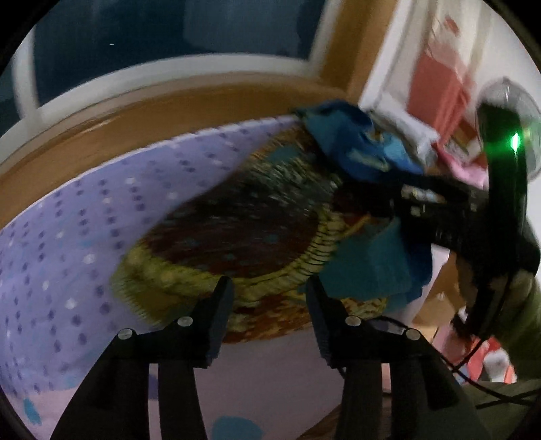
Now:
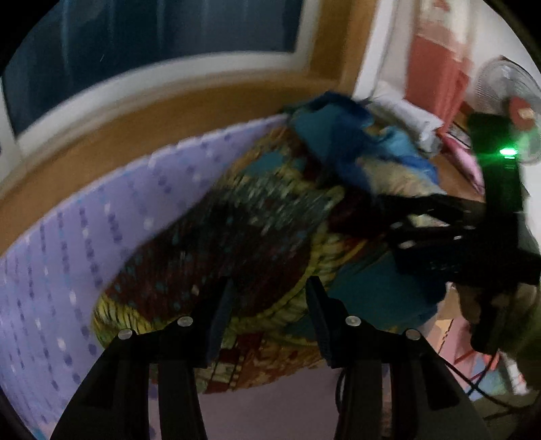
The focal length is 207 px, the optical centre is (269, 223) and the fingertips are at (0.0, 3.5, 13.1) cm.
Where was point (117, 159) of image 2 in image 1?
[139, 139]
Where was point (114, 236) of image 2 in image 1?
[136, 206]
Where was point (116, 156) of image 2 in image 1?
[138, 137]
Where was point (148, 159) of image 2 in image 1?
[169, 141]
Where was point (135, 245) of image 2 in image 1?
[159, 214]
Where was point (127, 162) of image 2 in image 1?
[149, 143]
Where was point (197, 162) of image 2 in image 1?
[217, 149]
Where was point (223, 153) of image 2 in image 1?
[241, 144]
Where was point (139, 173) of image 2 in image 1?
[162, 153]
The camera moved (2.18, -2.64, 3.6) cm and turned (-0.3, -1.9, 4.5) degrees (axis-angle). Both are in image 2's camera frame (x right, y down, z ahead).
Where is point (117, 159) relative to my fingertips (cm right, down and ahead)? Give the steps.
Match in image 1: (139, 139)
Lens distortion: too large to triangulate
Depth by eye ≈ 21.8 cm
Right of the camera ≈ -21.0 cm
Down from the camera ≈ -8.8 cm
Offset = (right, down, depth) - fingertips = (-21.0, -8.8, 21.8) - (0.0, 3.5, 13.1) = (-21.0, -12.3, 8.7) cm
Would closing now pinch that exact spot? no
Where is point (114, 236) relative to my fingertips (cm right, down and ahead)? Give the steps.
Match in image 1: (136, 206)
Lens distortion: too large to triangulate
Depth by eye ≈ 19.8 cm
Right of the camera ≈ -18.8 cm
Down from the camera ≈ 1.6 cm
Offset = (right, down, depth) - fingertips = (-18.8, 1.6, 19.8) - (0.0, 3.5, 13.1) = (-18.8, -1.9, 6.7) cm
Would closing now pinch that exact spot? no
